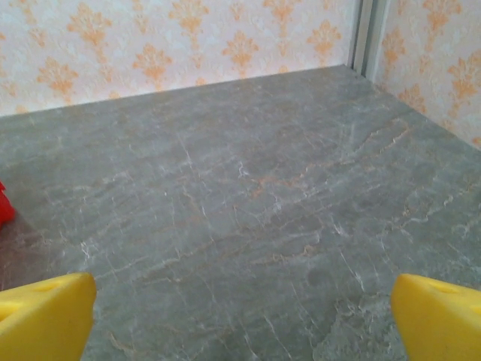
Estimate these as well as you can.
Query: Is it a move to the right to line the TCP up with the red tray at pixel x=7, y=212? True or false?
Result: False
Query: From the fingertips, how far forward (along the gripper axis) is the red tray at pixel x=7, y=212 in cm? Tell me briefly.
Result: Looks like 14.2cm.
